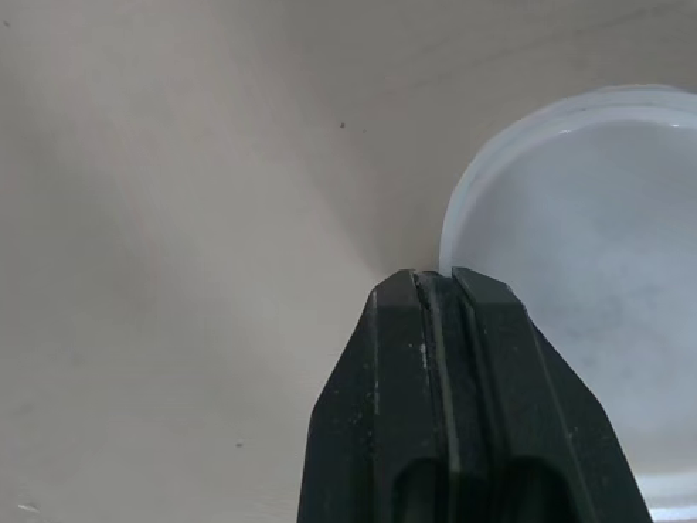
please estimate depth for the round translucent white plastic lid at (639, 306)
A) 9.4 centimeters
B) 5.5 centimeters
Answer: A
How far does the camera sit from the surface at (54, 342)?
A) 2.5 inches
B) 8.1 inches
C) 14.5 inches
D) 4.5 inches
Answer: D
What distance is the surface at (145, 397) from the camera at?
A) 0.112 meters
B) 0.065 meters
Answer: A
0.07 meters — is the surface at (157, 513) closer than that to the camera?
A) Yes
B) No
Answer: B
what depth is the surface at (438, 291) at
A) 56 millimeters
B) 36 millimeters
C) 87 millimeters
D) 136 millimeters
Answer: C
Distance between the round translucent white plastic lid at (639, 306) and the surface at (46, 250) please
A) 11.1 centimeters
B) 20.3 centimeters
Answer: A
